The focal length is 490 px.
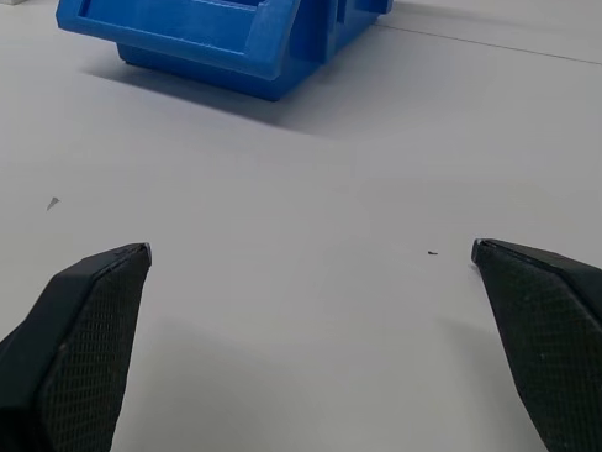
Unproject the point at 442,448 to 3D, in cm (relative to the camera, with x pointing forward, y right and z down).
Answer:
(11.2, 3.1, 5.0)

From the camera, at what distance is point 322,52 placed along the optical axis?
0.757 ft

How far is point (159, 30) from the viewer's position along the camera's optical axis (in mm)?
207

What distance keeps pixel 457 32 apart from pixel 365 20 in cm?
6.2

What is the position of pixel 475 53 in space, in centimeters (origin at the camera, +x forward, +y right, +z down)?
(28.4, 10.0, -9.9)

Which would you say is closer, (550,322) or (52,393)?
(52,393)

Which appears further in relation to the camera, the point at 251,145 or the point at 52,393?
the point at 251,145

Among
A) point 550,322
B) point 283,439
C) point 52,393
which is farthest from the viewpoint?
point 283,439

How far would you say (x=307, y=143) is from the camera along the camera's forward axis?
21.1cm

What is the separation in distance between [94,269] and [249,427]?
0.173 feet

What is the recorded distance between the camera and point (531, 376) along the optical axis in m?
0.085

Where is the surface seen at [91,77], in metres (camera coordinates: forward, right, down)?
(0.248, -0.111, -0.079)

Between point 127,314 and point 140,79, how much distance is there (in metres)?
0.192

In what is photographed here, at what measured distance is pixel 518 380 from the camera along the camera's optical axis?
0.293ft

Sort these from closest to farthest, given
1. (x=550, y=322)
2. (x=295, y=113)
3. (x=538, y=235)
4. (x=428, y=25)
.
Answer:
1. (x=550, y=322)
2. (x=538, y=235)
3. (x=295, y=113)
4. (x=428, y=25)

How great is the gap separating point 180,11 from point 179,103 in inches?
1.71

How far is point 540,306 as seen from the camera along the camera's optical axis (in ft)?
0.271

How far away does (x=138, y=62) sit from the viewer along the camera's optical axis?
0.817 ft

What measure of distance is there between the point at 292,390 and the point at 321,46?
167 millimetres

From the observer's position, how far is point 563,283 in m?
0.078

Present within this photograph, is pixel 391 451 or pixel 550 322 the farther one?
pixel 391 451

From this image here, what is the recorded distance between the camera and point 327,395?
119 mm
